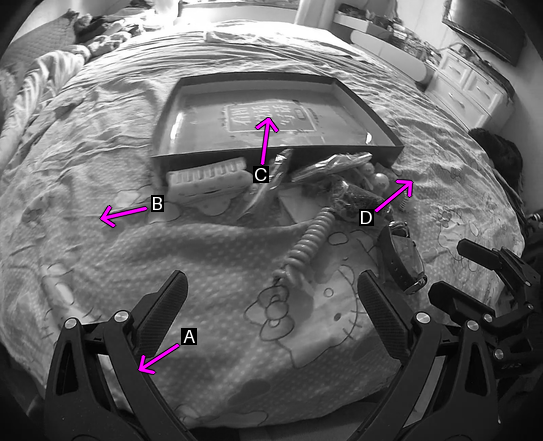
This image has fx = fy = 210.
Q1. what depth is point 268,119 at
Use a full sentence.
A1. Point 268,119 sits 274 mm from the camera.

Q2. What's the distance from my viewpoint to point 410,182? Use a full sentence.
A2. In camera coordinates, point 410,182 has a depth of 253 mm.

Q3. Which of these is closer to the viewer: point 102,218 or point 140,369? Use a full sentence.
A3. Between point 102,218 and point 140,369, the one closer to the camera is point 140,369.

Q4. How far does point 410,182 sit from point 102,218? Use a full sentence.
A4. The direct distance between point 102,218 and point 410,182 works out to 387 mm.

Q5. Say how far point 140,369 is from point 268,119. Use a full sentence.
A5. The vector from point 140,369 to point 268,119 has a length of 299 mm.

